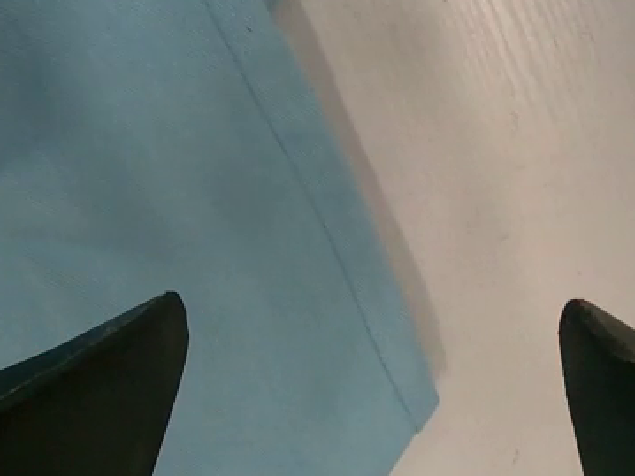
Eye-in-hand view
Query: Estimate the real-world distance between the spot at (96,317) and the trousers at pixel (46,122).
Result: approximately 8.0 cm
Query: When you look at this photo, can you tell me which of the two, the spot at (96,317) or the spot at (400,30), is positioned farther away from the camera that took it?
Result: the spot at (96,317)
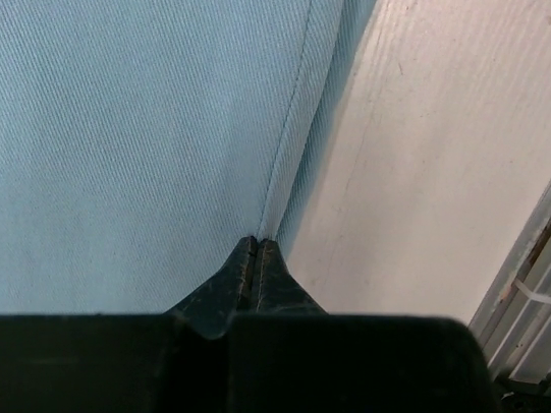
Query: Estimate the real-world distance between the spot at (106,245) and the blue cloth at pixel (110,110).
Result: approximately 6.2 cm
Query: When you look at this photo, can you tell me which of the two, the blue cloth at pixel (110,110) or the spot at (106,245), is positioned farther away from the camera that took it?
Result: the spot at (106,245)
